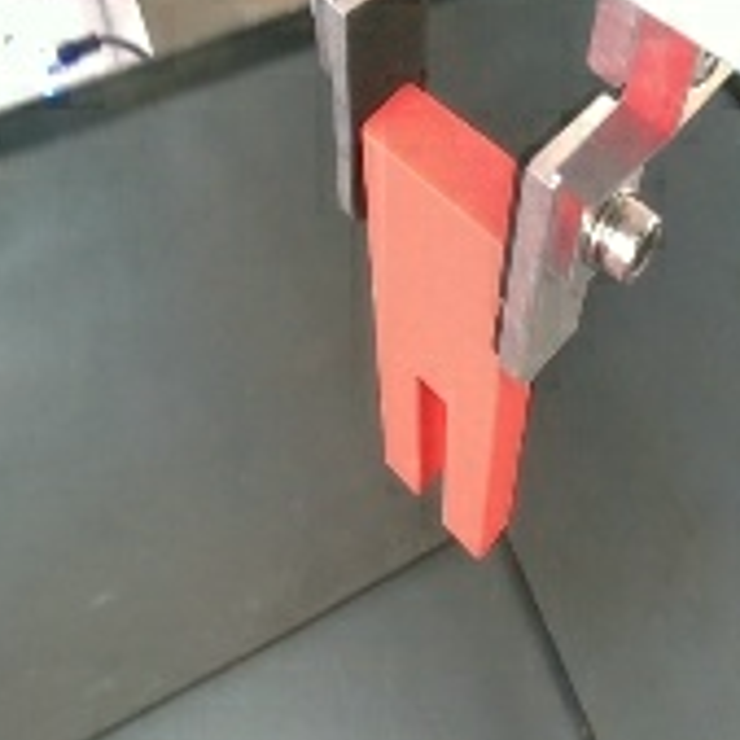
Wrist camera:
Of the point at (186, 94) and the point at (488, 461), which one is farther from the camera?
That's the point at (186, 94).
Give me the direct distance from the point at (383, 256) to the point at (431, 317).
About 1.6 cm apart.
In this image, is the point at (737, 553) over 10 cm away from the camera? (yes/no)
yes
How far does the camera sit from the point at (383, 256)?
I'd say 15.9 cm.
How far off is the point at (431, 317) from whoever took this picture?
I'd say 15.6 cm.
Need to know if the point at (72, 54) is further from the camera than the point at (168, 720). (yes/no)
yes
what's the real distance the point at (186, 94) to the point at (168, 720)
Roughly 23.3 cm in a straight line.
